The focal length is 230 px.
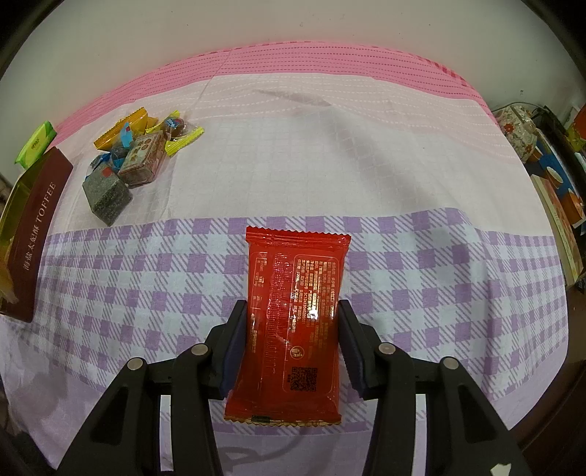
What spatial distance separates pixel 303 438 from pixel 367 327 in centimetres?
7.2

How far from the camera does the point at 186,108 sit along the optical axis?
0.655ft

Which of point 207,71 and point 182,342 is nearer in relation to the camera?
point 182,342

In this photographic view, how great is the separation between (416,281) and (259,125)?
17.3cm

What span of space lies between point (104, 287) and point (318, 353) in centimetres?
15.0

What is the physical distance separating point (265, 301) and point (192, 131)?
0.164 meters

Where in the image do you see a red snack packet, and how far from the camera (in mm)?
[293,315], 93 mm

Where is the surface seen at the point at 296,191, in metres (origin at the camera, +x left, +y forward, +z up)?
(-0.003, 0.146, 0.038)

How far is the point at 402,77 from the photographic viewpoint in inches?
9.45

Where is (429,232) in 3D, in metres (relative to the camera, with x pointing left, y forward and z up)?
(-0.092, 0.131, 0.011)

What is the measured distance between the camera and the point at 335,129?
17.2cm

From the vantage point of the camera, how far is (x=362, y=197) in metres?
0.144

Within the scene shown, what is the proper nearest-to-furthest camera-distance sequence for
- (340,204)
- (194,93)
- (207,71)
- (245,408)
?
(245,408)
(340,204)
(194,93)
(207,71)

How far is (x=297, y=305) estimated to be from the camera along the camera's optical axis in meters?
0.095

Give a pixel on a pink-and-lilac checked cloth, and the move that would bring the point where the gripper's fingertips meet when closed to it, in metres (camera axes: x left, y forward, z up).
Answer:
(403,278), offset (-0.064, -0.008, 0.019)

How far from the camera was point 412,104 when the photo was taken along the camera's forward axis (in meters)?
0.206

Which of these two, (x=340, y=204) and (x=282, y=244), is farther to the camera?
(x=340, y=204)

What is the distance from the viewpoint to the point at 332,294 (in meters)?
0.097

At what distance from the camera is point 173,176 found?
15.6cm
